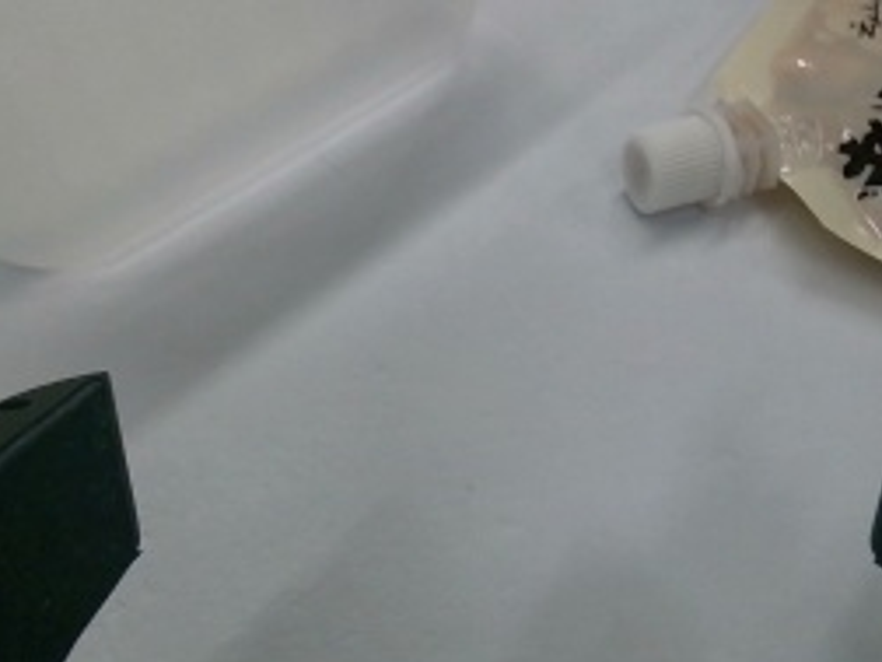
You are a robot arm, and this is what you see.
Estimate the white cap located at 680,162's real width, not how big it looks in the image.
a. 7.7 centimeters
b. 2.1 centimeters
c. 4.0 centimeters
b.
